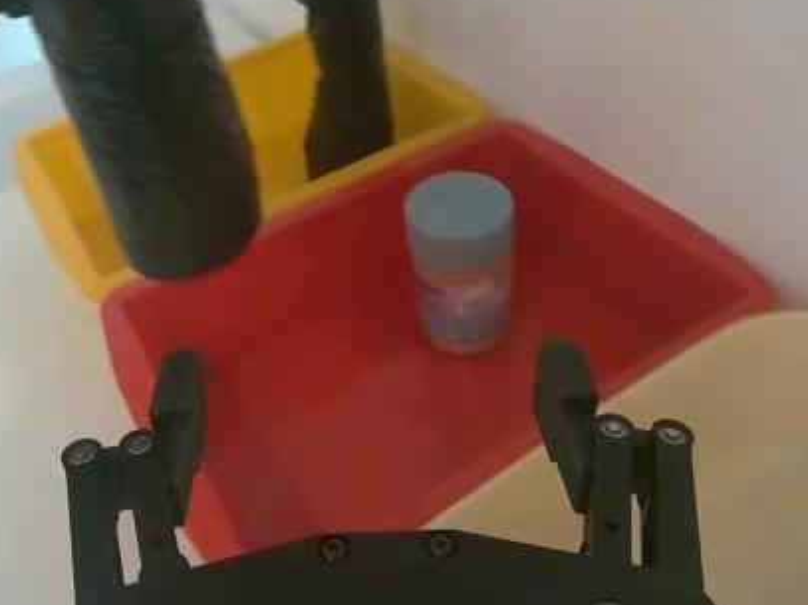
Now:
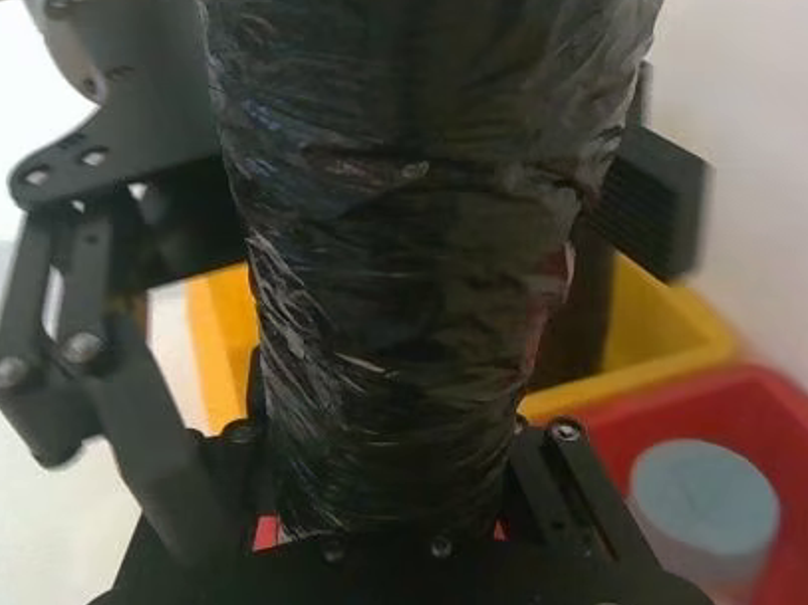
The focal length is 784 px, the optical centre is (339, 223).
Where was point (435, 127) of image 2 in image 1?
moved
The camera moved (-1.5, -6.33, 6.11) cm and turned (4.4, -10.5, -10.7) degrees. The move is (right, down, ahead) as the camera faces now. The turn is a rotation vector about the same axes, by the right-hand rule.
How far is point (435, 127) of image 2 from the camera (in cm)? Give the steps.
Match in image 1: it moved, so can't triangulate
Depth ≈ 8.4 cm
